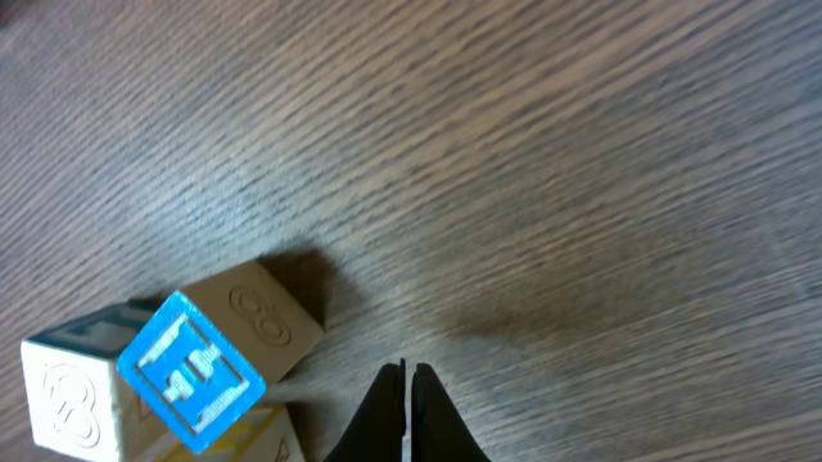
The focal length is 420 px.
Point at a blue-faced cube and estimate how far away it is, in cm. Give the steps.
Location: (229, 333)
Edges: (168, 298), (261, 394)
Size in the image = √((261 - 168)² + (394 - 298)²) = 134 px
True size ≈ 2.9 cm
Depth = focal length × true size / size in the image = 420 × 2.9 / 134 = 9.1 cm
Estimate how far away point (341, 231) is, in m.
0.110
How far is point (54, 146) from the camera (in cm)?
12.9
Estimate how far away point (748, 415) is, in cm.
9.4
